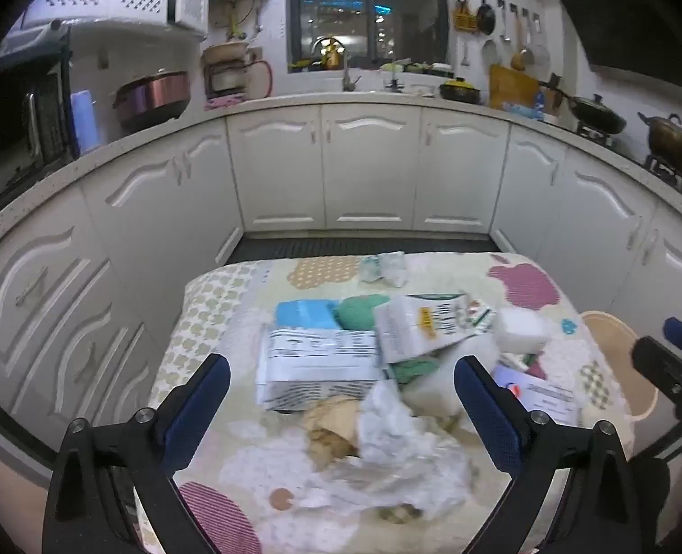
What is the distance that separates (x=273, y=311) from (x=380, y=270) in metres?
0.151

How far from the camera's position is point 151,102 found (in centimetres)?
70.0

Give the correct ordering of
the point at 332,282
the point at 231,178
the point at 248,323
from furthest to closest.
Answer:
the point at 231,178 → the point at 332,282 → the point at 248,323

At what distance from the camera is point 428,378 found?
0.215 metres

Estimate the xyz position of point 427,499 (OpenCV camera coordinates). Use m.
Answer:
(0.066, 0.167, 0.152)

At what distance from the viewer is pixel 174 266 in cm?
81.8

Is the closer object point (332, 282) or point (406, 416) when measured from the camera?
point (406, 416)

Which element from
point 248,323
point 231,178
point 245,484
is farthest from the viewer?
point 231,178

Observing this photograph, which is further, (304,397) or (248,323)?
(248,323)

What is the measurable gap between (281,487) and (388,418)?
11.0 cm

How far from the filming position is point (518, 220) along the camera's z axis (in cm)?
111.2

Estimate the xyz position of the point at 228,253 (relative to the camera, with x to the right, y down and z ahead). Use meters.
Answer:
(-0.553, -0.116, 1.287)

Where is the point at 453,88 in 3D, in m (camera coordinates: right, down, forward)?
(0.644, -1.095, 1.236)

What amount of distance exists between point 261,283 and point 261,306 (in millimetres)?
48

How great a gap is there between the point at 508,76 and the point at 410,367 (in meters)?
1.695

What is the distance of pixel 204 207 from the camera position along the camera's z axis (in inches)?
39.99

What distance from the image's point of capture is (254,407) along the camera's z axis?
0.243 m

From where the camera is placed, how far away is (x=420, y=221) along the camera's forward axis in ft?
4.663

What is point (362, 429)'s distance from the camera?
0.176m

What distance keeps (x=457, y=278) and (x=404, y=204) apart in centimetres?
105.4

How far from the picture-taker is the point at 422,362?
0.230m

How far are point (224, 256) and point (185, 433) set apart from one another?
50.14 inches

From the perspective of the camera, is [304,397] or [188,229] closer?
[304,397]
